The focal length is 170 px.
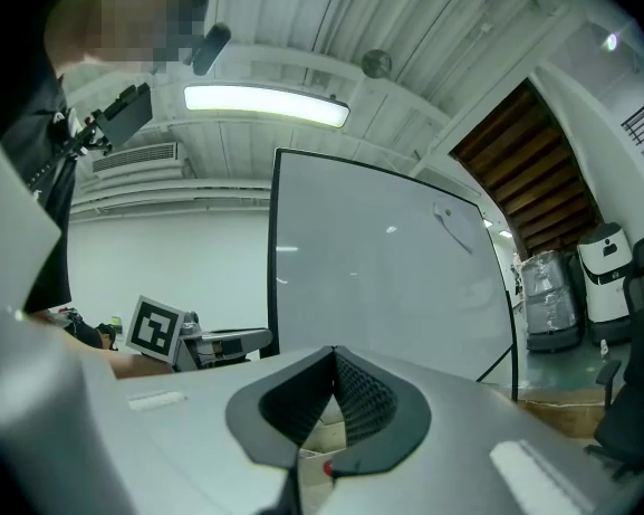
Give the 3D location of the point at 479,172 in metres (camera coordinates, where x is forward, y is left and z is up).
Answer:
(1.388, -1.810, 1.021)

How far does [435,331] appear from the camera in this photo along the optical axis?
0.44 metres

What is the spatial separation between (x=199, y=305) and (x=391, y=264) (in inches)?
75.69

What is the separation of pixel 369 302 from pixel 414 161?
1.86 metres

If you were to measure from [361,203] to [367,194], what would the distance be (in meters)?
0.06

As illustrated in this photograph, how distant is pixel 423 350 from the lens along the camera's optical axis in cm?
40.5

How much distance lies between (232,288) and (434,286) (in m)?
1.83

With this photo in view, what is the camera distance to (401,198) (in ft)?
1.97

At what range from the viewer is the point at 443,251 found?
57.0 centimetres

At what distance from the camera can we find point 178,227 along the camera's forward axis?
1.76 meters

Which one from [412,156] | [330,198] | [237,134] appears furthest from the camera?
[412,156]

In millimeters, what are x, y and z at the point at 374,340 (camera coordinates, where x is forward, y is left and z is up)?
(382, -130, -207)

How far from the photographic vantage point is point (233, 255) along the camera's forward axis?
183.5 cm

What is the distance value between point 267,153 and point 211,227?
1.09 meters

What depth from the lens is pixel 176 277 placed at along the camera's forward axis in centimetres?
158.5

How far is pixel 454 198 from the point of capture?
0.76 meters

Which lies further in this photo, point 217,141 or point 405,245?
point 217,141

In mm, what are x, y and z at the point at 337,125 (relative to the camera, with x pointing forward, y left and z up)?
(1113, -106, 1015)

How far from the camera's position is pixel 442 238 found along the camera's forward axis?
59.6cm

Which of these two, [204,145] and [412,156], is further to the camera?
[412,156]

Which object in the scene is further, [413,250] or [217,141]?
[217,141]

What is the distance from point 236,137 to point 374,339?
2.02m

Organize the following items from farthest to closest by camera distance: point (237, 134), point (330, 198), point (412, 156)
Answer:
point (412, 156)
point (237, 134)
point (330, 198)
